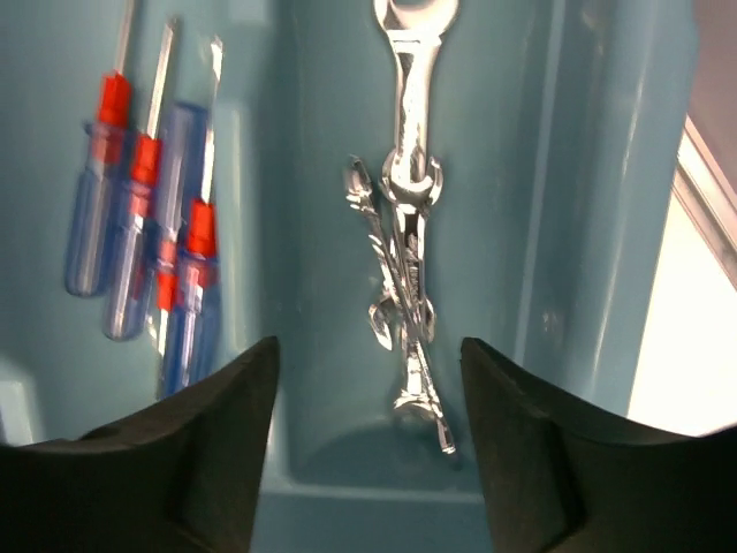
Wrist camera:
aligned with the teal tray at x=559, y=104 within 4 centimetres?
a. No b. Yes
a. No
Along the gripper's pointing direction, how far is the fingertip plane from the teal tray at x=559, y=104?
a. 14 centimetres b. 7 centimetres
b. 7 centimetres
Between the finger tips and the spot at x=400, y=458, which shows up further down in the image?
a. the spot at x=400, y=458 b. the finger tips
a. the spot at x=400, y=458
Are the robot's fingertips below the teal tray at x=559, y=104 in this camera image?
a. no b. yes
b. yes
